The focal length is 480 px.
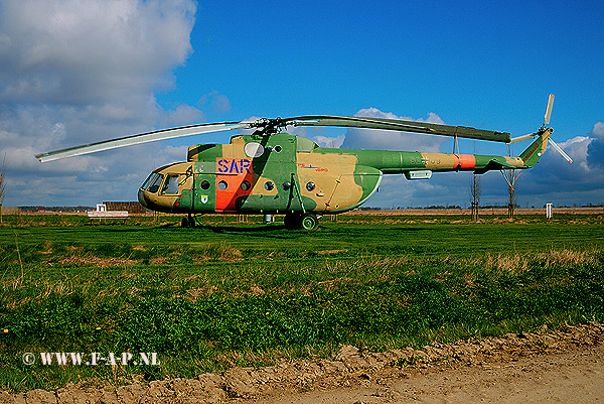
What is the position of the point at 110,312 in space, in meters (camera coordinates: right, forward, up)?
(-3.64, 9.15, -2.10)

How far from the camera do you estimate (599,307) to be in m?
10.0

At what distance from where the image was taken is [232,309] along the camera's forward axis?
9289 millimetres

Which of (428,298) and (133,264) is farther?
(133,264)

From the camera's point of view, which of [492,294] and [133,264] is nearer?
[492,294]

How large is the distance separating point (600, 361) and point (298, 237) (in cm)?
1596

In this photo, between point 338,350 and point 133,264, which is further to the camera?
point 133,264

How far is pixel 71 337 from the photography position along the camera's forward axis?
336 inches

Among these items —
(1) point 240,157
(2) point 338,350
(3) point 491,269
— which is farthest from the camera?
(1) point 240,157

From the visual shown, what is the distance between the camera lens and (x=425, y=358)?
6.19 metres

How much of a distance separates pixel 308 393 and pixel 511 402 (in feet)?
6.57

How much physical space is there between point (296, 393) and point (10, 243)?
15695 millimetres

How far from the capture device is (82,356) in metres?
7.64

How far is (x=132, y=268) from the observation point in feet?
42.7

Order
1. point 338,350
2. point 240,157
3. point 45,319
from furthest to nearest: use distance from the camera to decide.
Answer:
point 240,157 → point 45,319 → point 338,350

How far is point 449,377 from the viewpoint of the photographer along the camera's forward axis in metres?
5.53

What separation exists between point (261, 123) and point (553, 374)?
1863 cm

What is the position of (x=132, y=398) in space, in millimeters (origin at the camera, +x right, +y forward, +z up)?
(-1751, 4980, -2026)

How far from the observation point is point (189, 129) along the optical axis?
61.8 ft

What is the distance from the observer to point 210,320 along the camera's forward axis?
894 cm

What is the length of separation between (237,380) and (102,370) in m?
2.52

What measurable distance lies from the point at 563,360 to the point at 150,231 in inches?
837

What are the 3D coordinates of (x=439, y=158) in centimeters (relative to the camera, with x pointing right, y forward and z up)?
(754, 2647, 237)
